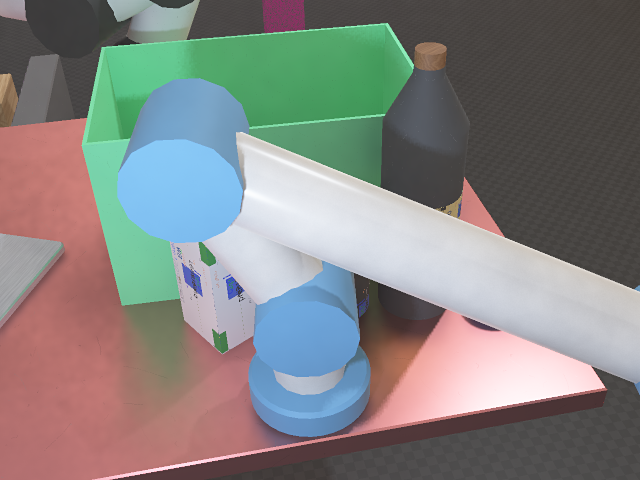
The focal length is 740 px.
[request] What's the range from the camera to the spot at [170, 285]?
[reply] About 88.5 cm
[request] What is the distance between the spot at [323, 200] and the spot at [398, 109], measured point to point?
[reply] About 19.7 cm
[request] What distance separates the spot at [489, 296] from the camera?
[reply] About 58.8 cm
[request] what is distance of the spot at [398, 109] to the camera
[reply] About 73.0 cm
